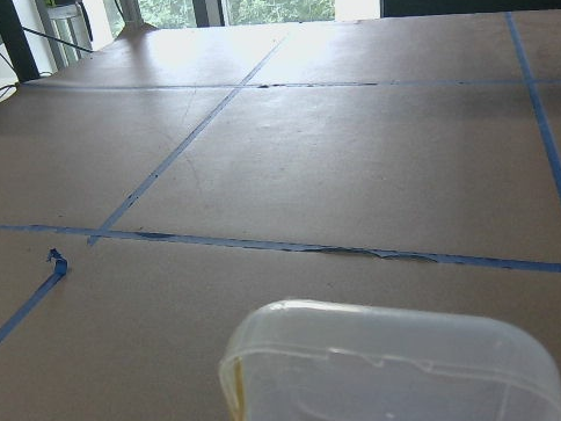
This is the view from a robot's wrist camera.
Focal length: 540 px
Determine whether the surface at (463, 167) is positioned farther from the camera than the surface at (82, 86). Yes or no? no
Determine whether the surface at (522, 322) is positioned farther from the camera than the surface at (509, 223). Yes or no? no
